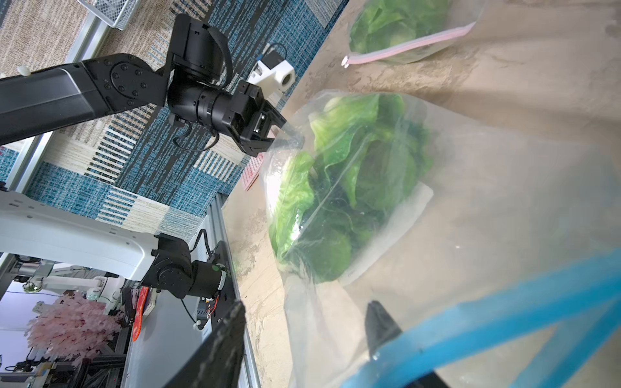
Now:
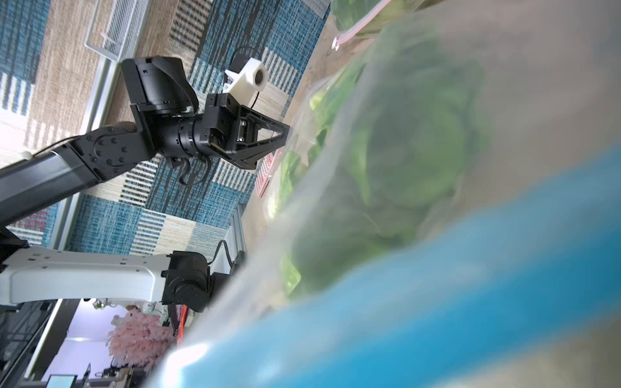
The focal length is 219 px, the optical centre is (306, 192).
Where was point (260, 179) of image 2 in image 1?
[248, 172]
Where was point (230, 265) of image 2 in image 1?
[209, 254]
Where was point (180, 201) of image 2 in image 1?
[156, 183]
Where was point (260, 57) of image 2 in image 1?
[261, 51]
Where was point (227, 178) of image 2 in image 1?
[210, 166]
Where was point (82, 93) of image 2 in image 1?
[58, 49]
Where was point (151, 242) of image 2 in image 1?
[116, 222]
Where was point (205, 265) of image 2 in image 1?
[188, 252]
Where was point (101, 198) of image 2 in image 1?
[63, 169]
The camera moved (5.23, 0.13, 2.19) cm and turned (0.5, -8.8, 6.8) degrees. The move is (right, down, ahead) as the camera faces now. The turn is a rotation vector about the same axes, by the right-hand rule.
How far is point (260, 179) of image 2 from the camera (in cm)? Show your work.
In image 1: (248, 172)
Lens distortion: small
Corrected for the turn = (248, 172) rotated by (-0.5, 8.8, -6.8) degrees = (281, 179)
Disparity in x = 281 − 260 = 21 px
Pixels from centre = 281 − 306 = -25 px
Depth = (focal length × move right − pixels from centre × move ahead) ÷ disparity = (219 × 5.23 − (-25) × 2.19) ÷ 21 = (1145.37 − (-54.75)) ÷ 21 = 1200.12 ÷ 21 = 57.1 cm
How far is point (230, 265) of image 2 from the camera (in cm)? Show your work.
In image 1: (209, 254)
Lens distortion: small
Corrected for the turn = (209, 254) rotated by (-0.5, 8.8, -6.8) degrees = (254, 261)
Disparity in x = 254 − 230 = 24 px
Pixels from centre = 254 − 306 = -52 px
Depth = (focal length × move right − pixels from centre × move ahead) ÷ disparity = (219 × 5.23 − (-52) × 2.19) ÷ 24 = (1145.37 − (-113.88)) ÷ 24 = 1259.25 ÷ 24 = 52.5 cm
